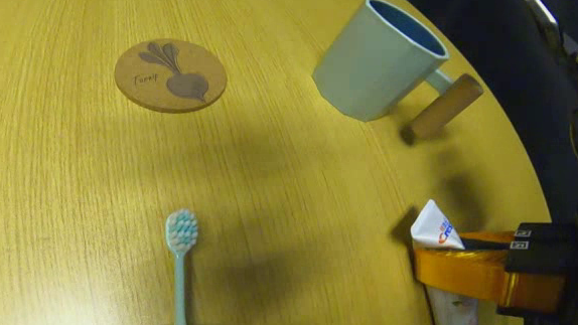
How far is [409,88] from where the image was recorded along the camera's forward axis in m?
0.238

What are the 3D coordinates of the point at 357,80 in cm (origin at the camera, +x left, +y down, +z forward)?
(-5.6, -7.1, 24.0)

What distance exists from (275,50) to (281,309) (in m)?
0.238

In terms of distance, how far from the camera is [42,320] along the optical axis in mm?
101

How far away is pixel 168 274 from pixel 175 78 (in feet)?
0.489

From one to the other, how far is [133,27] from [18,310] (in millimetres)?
253

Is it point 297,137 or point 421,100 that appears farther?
point 421,100

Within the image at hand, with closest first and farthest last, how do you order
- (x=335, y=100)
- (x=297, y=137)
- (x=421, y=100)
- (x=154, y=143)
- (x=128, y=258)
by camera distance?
(x=128, y=258)
(x=154, y=143)
(x=297, y=137)
(x=335, y=100)
(x=421, y=100)

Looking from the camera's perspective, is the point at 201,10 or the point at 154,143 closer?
the point at 154,143

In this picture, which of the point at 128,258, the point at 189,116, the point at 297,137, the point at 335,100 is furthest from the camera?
the point at 335,100

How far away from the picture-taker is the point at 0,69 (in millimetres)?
158

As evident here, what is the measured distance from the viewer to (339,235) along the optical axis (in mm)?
205

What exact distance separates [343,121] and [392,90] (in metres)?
0.052

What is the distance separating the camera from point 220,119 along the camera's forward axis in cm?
21.0

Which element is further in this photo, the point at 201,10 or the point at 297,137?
the point at 201,10

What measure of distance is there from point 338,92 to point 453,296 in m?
0.189

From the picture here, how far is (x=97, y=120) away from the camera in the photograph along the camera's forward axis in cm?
17.1

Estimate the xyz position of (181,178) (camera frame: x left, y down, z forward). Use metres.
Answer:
(0.061, 0.010, 0.175)

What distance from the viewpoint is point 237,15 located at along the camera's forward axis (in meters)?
0.293

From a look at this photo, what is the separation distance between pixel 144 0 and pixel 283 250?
0.932 ft

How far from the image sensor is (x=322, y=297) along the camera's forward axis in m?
0.177

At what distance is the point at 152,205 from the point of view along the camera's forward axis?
159mm

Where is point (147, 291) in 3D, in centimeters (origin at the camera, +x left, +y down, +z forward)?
(6.7, 7.2, 13.4)
